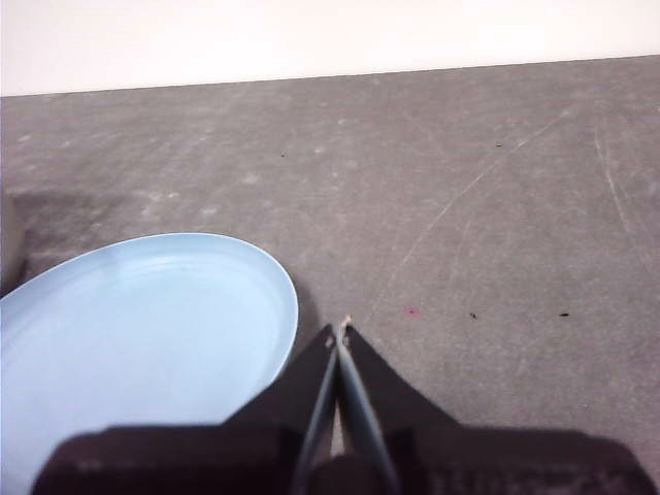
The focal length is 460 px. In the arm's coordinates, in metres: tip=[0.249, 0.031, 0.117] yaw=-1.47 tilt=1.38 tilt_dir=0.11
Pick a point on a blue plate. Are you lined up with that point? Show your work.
Blue plate: pixel (135, 340)
Going straight down, the gripper lands: below the picture
Error right in the picture ≈ -0.131 m
Error up in the picture ≈ 0.114 m
Picture right, in the arm's axes = (cos(yaw), sin(yaw)) = (cos(-1.47), sin(-1.47)) = (0.101, -0.995)
Picture up, in the arm's axes = (-sin(yaw), cos(yaw)) = (0.995, 0.101)
Move = error right * picture right + error up * picture up = -0.131 * (0.101, -0.995) + 0.114 * (0.995, 0.101) = (0.100, 0.142) m
New position = tip + move = (0.249, 0.031) + (0.100, 0.142) = (0.349, 0.173) m
Length of the move = sqrt(0.100^2 + 0.142^2) = 0.174 m
Lined up (within 0.02 m)? 0.174 >= 0.02, so no
